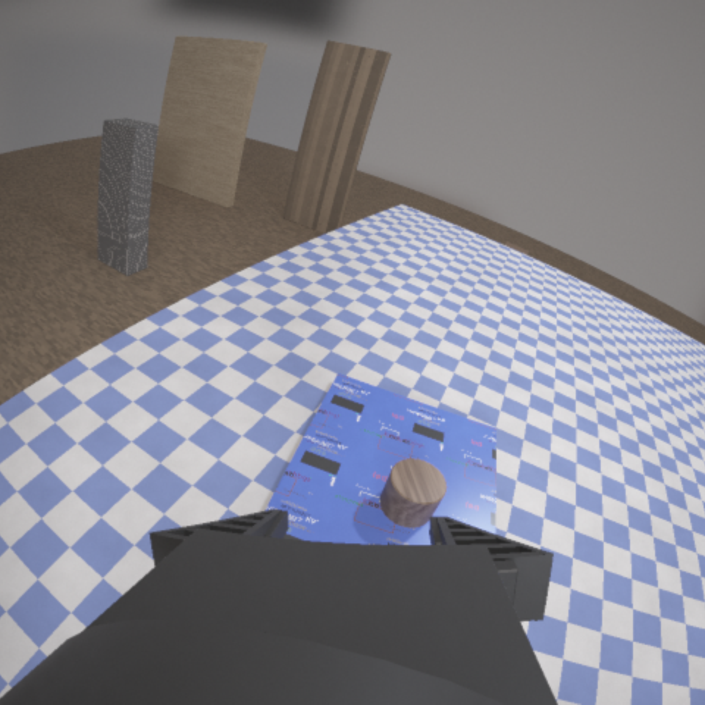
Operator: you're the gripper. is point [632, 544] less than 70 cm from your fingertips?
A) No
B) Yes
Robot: B) Yes
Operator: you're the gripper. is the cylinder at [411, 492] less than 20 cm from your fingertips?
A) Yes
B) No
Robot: A) Yes
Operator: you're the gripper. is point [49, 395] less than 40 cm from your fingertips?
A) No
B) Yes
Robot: B) Yes
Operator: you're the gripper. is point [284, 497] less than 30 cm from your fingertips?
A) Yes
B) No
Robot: A) Yes
